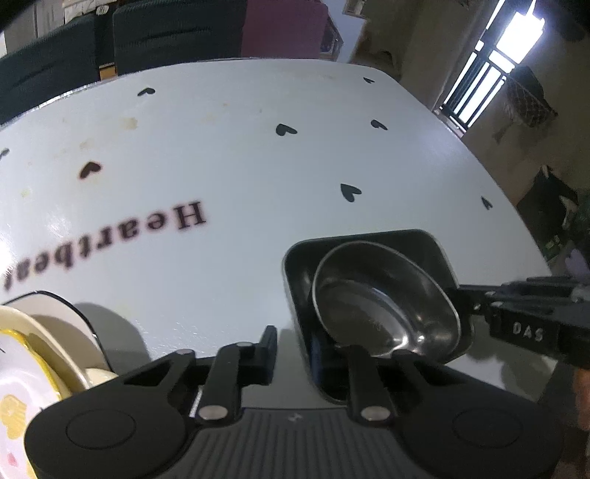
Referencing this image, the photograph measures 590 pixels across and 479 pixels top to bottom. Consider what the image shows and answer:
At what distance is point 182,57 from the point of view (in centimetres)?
57.5

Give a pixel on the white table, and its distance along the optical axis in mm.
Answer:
(257,165), 268 mm

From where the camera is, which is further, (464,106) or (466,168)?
(464,106)

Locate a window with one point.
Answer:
[516,33]

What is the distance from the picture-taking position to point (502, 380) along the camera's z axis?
217 millimetres

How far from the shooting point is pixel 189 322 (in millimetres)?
186

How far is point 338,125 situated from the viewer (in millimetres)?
340

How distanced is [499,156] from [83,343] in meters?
2.374

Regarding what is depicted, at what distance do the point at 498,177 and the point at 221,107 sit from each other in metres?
2.172

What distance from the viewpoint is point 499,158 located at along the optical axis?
1.542 meters

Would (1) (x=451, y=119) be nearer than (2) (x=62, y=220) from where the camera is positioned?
No

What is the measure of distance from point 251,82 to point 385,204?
0.938 feet

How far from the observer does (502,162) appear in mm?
1533

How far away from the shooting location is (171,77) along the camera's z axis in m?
0.328

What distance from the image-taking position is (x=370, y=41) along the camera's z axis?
2.030 meters

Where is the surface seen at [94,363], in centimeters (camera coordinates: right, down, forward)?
(-11.4, 5.4, 12.0)

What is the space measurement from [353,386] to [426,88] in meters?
2.842

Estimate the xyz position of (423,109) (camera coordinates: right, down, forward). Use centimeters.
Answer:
(26.7, -33.1, 45.5)

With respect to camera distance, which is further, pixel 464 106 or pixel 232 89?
pixel 464 106
